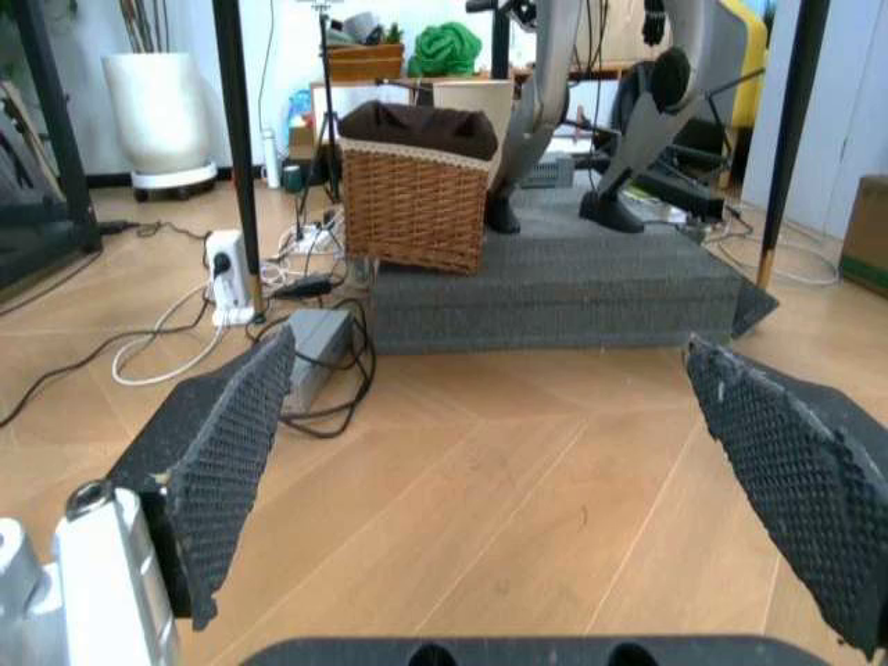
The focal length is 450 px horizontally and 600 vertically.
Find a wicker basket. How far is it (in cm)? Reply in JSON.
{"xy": [414, 200], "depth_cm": 90.9}
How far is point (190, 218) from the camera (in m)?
1.884
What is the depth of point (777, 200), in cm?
99.7
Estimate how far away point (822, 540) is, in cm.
8.5
